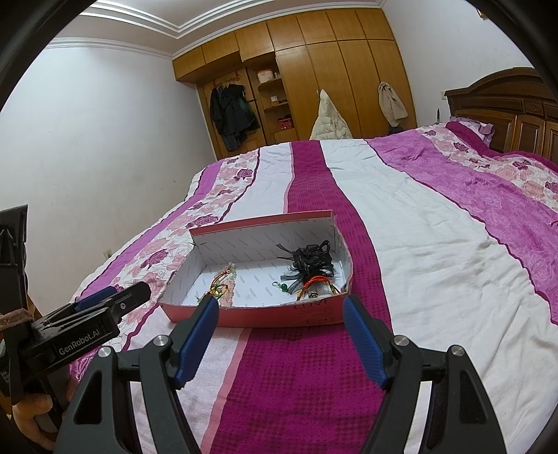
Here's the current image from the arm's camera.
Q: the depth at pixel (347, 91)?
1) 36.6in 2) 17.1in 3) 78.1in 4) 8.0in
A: 3
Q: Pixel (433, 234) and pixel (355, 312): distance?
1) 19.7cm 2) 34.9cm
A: 2
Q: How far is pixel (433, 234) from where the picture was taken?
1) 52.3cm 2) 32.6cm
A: 2
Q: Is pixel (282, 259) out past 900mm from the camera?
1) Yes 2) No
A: 2
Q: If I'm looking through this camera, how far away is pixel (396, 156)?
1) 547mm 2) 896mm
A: 2
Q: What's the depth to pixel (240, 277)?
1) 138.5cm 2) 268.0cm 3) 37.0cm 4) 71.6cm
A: 3
